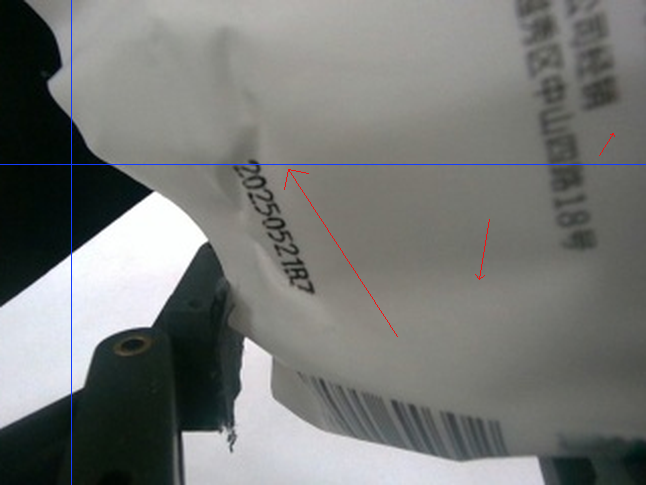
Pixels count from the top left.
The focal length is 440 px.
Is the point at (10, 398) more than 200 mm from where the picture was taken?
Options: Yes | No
Yes
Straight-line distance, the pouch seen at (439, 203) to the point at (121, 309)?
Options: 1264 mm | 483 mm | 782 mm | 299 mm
299 mm
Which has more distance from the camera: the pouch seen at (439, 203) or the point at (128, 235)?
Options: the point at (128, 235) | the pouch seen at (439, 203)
the point at (128, 235)
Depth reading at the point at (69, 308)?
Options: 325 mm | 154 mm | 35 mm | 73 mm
325 mm
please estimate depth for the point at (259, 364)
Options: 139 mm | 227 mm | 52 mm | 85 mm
227 mm
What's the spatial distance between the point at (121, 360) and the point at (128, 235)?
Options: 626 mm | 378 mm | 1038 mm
378 mm
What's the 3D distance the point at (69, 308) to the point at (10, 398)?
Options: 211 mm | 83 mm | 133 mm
83 mm
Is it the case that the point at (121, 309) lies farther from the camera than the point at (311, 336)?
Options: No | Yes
Yes
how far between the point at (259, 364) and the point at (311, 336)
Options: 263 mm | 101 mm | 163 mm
163 mm
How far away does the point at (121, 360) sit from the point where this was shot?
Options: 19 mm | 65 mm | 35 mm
65 mm
